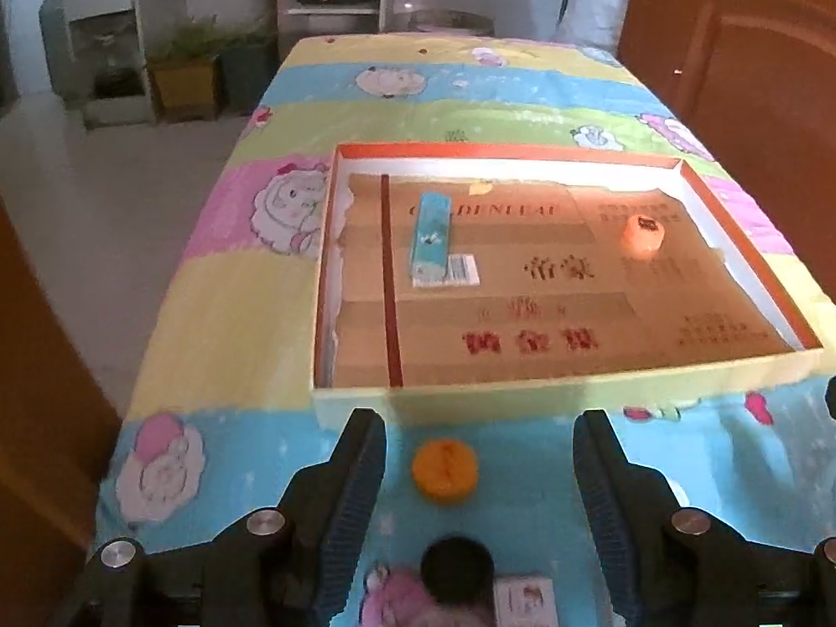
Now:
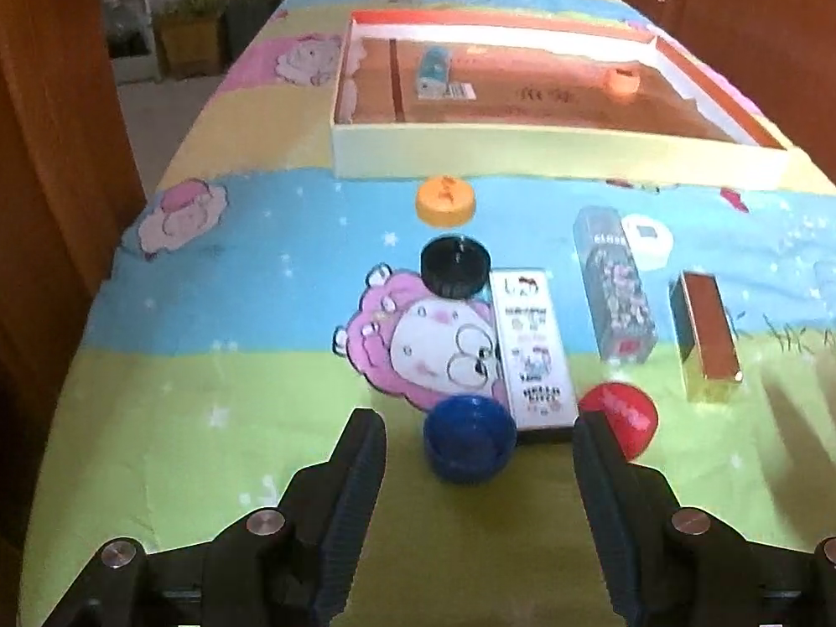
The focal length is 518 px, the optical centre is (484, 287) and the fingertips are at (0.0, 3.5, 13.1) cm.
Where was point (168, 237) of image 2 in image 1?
[147, 503]
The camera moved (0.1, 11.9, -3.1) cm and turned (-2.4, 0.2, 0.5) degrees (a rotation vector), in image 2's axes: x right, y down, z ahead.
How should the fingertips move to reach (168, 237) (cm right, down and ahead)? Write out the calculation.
Same point in image 1: (147, 503)
Lens distortion: too large to triangulate
Estimated depth ≈ 22.2 cm
Right of the camera ≈ -15.7 cm
Down from the camera ≈ -2.5 cm
From the fingertips = (right, down, depth) − fingertips = (-15.7, -2.5, 22.2) − (0.0, 3.5, 13.1) = (-15.7, -6.0, 9.1) cm
Between the fingers? no
